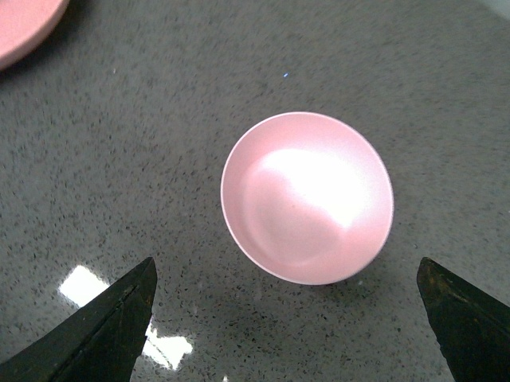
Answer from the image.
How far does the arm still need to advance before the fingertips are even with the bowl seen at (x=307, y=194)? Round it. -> 15 centimetres
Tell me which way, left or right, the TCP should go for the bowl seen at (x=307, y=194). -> right
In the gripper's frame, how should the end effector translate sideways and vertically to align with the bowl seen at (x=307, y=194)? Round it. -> right by 3 centimetres, down by 6 centimetres
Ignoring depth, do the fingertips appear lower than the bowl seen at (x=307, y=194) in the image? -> yes
